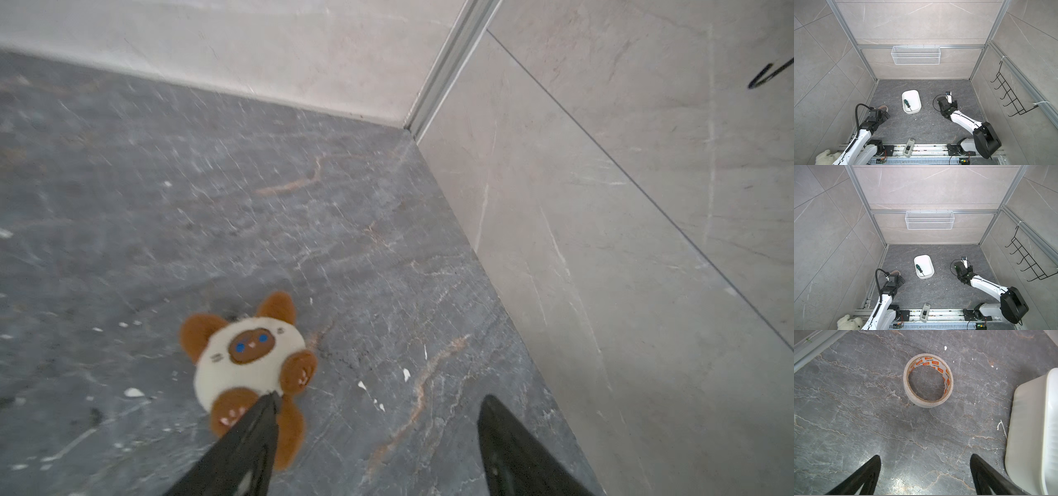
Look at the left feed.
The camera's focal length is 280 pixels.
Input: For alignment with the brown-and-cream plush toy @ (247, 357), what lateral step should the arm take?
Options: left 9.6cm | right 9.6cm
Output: left 9.6cm
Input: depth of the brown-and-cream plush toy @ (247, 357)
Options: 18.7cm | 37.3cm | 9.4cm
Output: 18.7cm
